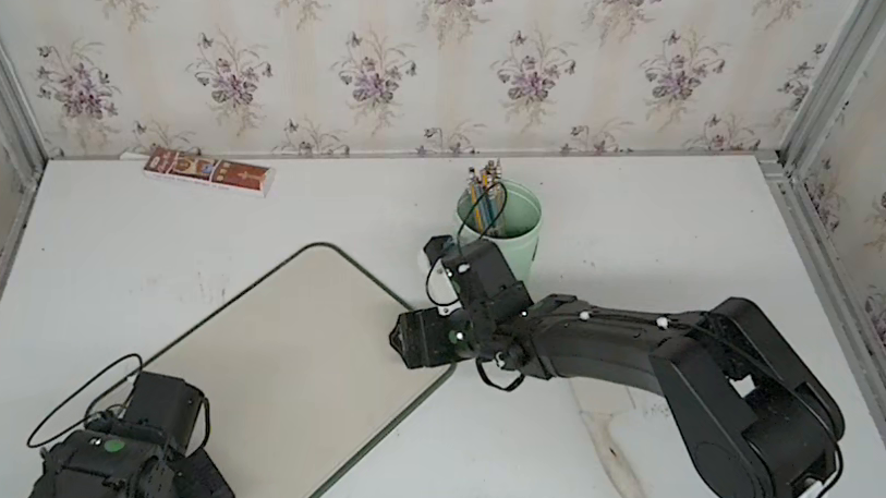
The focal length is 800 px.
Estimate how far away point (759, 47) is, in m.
1.134
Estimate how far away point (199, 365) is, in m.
1.024
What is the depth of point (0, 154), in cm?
117.9
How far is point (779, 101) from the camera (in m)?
1.212
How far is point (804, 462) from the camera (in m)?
0.548
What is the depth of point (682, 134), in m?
1.255
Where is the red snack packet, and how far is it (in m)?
(162, 162), 1.205 m
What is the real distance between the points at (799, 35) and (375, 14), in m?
0.598
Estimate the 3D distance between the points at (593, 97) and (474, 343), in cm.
52.1
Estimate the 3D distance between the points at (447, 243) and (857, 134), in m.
0.662
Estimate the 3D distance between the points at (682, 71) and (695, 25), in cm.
8.2
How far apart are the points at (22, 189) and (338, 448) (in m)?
0.675
